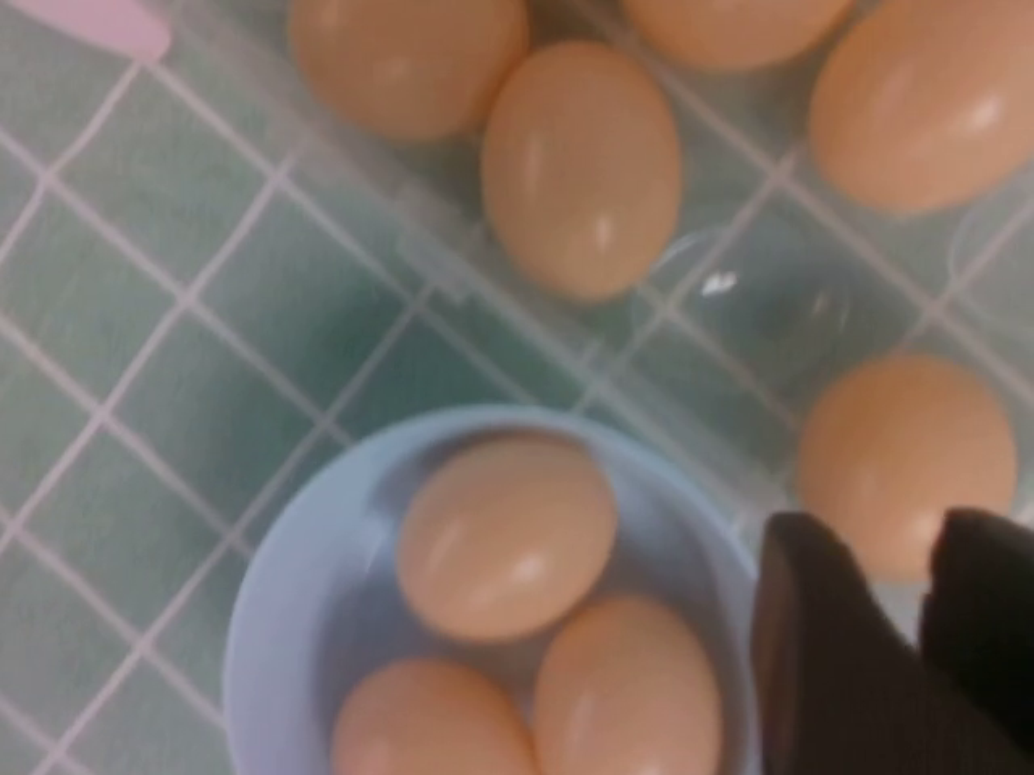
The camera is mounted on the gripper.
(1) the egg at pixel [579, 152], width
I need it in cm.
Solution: 4.2 centimeters or so.
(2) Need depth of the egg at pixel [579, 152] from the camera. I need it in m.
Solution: About 0.198 meters.
